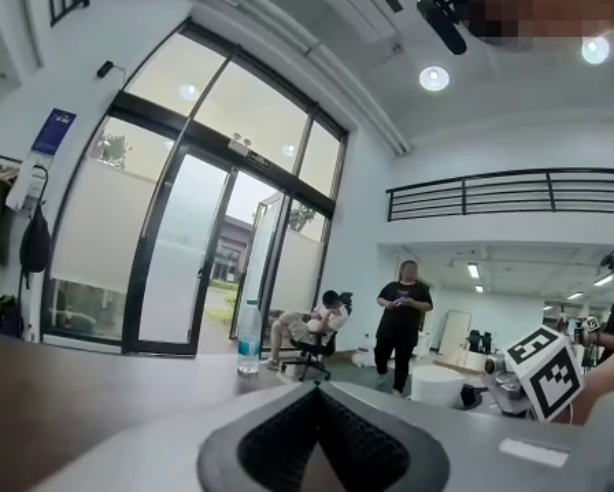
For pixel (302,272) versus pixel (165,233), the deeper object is pixel (302,272).
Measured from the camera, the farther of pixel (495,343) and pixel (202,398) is pixel (495,343).
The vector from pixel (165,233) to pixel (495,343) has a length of eight hundred forty-eight centimetres.
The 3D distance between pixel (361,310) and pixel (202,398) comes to three hundred sixty-five centimetres.
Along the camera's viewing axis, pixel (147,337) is one hundred seventy-nine centimetres out.
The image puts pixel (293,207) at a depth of three hundred eighteen centimetres.
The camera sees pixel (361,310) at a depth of three hundred sixty-four centimetres.
